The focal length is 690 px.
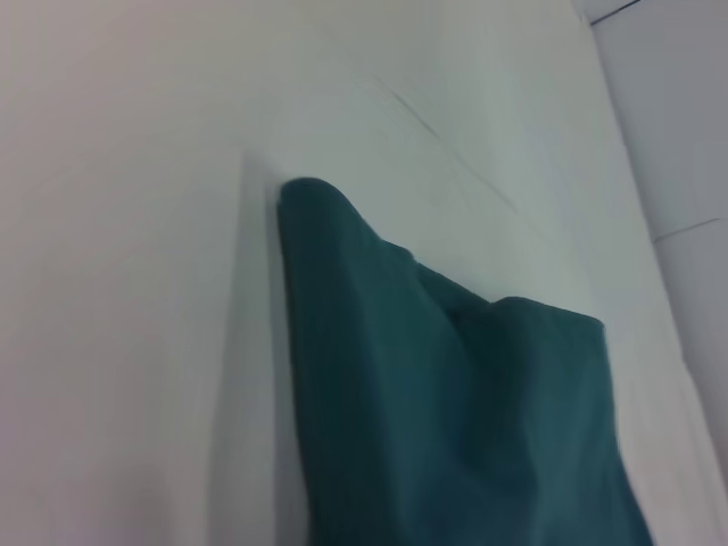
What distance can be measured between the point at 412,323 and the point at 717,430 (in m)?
0.727

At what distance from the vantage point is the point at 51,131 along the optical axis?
0.203 m

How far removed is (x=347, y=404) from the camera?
0.232 meters

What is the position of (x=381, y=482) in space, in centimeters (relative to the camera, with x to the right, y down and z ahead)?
(0.8, 6.5, 21.9)

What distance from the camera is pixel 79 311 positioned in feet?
0.623

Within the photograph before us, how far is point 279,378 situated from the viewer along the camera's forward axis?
0.244 m

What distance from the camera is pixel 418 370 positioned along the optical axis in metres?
0.266

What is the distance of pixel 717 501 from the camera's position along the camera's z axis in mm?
743

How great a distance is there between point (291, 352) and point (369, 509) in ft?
0.212

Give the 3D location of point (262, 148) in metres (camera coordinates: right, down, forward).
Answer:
(-0.039, -0.053, 0.285)

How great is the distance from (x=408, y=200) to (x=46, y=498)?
0.257 meters

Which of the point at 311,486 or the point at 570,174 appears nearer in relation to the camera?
the point at 311,486

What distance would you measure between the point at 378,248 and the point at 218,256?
0.067 meters

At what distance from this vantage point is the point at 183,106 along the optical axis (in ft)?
0.834

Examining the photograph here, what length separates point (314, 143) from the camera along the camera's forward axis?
0.320 m

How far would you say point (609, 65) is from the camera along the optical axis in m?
1.100

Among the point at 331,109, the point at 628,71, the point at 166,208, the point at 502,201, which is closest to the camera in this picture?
the point at 166,208

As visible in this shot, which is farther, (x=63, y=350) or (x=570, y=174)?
(x=570, y=174)

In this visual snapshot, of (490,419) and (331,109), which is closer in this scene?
(490,419)

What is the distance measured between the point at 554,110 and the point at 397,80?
37.4 centimetres

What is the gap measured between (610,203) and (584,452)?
54.4 centimetres

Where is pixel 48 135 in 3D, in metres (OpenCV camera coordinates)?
(-0.089, -0.041, 0.202)

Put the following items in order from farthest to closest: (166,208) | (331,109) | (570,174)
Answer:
1. (570,174)
2. (331,109)
3. (166,208)
